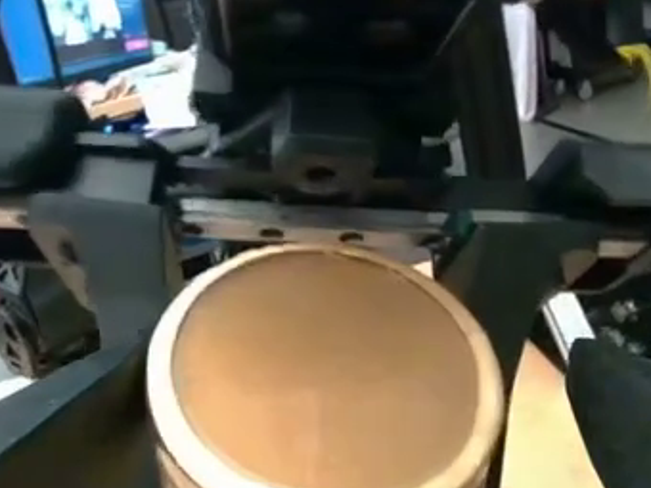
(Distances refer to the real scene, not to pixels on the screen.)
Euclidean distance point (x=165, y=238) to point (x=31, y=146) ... 3.3 cm
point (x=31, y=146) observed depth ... 12.7 cm
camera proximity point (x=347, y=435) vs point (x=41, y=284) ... Point (x=347, y=435)
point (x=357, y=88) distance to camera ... 14.2 cm
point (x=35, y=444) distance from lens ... 6.8 cm
